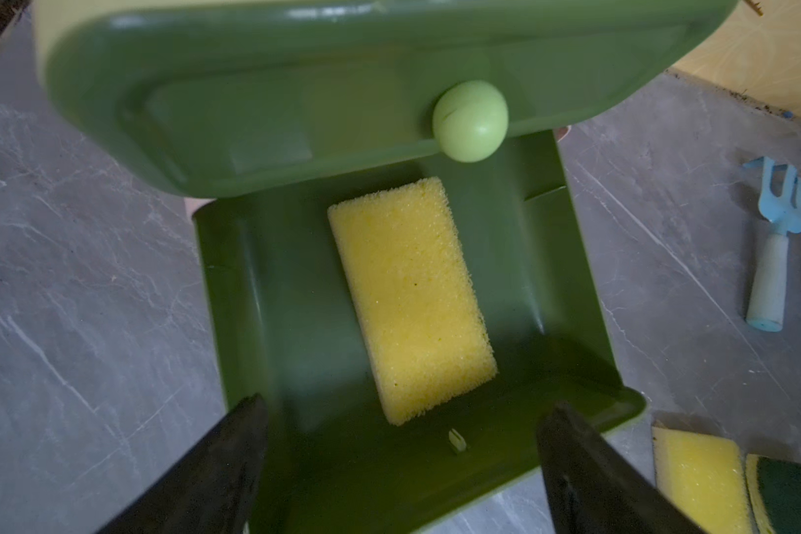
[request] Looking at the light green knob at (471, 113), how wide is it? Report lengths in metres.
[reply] 0.023 m
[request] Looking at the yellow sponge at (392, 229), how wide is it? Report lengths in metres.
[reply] 0.067 m
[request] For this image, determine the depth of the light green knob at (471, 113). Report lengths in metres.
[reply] 0.097 m
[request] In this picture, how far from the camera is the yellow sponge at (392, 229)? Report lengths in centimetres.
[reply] 18.5 cm
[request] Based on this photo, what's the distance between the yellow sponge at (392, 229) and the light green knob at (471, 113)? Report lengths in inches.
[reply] 3.8 in
